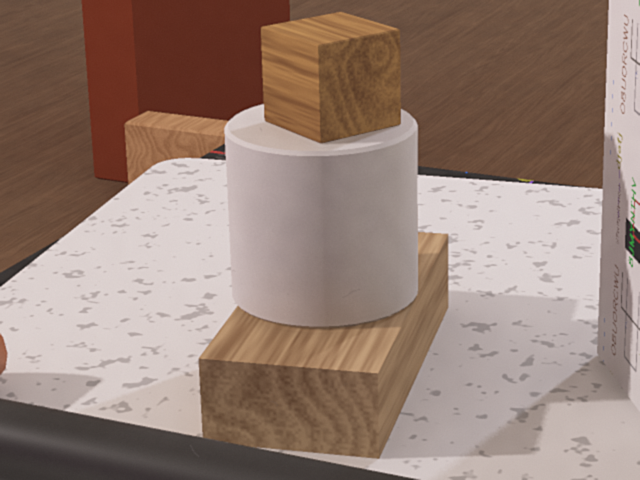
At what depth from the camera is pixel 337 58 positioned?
54.6 cm

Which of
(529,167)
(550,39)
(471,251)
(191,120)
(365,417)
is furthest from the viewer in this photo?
(550,39)

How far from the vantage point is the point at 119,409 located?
58.1 cm

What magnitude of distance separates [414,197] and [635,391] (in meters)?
0.10

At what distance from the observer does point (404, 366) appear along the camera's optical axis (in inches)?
22.68

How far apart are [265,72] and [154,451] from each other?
0.14 metres

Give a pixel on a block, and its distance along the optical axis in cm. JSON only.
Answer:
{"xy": [322, 373], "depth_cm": 53.9}

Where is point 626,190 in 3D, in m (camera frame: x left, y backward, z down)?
(-0.099, -0.565, -0.016)

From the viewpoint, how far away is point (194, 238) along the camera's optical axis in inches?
28.79

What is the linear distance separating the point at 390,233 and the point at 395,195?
1.3 cm

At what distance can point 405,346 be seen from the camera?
57.6cm

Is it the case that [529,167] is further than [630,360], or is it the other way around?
[529,167]

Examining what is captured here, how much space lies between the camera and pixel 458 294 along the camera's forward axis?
66.7 centimetres

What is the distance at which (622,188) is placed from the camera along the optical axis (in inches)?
22.39

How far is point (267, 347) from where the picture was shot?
1.817 feet

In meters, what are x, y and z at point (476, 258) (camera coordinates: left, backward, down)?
(-0.063, -0.702, 0.007)

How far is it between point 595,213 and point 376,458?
24.0 cm

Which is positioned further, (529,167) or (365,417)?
(529,167)
